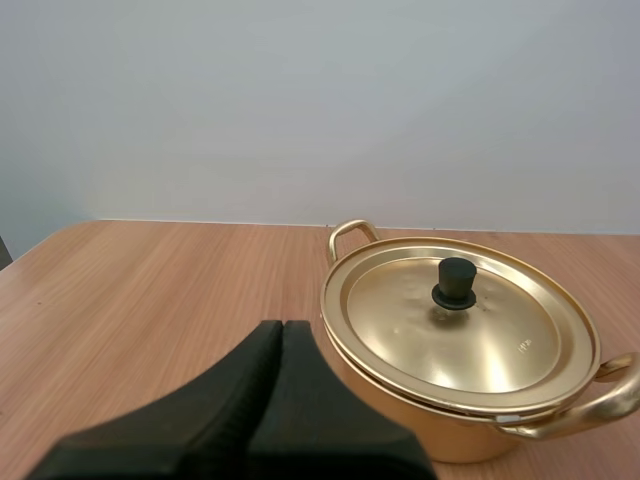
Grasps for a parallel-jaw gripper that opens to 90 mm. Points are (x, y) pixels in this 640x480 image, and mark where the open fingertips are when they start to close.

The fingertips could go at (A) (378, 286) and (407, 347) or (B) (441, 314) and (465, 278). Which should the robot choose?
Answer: B

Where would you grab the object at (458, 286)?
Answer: [[415, 286], [494, 306]]

